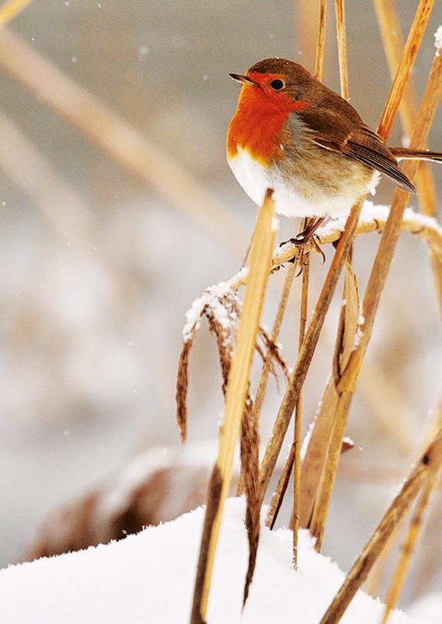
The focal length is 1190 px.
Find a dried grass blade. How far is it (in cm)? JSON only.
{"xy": [298, 420], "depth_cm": 58.3}
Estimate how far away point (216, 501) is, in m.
0.451
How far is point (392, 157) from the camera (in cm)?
68.5
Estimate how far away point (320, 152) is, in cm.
72.9
